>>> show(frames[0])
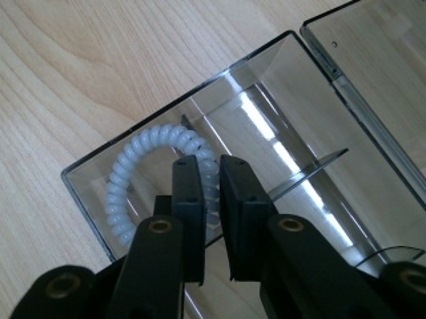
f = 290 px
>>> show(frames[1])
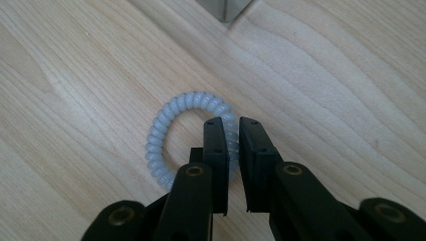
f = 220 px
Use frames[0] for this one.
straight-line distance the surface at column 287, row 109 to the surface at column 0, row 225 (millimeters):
179
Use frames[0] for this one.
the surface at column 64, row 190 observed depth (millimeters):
158
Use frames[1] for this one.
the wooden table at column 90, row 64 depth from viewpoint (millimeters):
125
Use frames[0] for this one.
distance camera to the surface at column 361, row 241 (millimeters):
170
